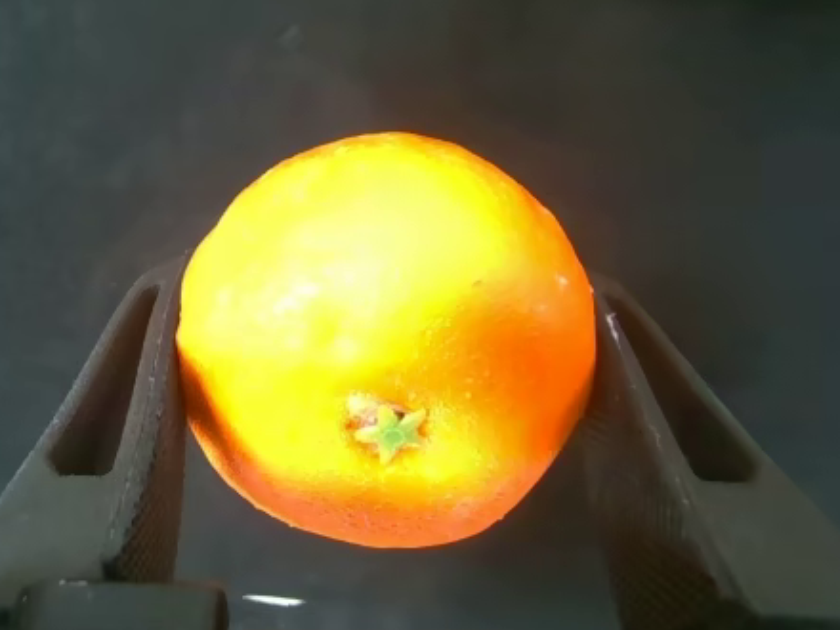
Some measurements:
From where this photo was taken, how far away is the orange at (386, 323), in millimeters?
90 millimeters or so.

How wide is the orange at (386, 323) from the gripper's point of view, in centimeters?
About 7.1 centimeters, judging by the image.

